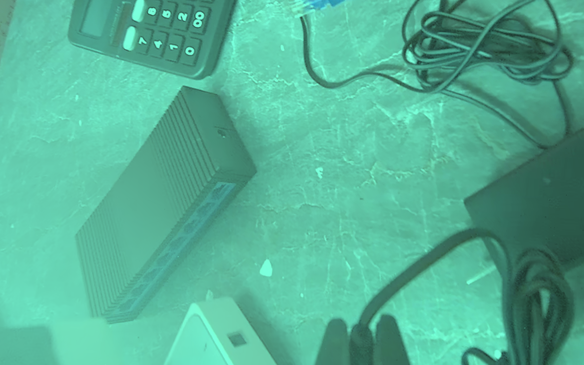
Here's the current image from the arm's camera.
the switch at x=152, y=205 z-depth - 27.9 cm.
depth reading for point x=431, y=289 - 18.3 cm.
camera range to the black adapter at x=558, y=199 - 13.0 cm.
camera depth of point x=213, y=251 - 27.8 cm.
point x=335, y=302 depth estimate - 21.6 cm.
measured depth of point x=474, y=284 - 17.1 cm.
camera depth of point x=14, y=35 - 57.2 cm.
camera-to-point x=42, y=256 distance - 42.9 cm.
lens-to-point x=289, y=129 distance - 24.5 cm.
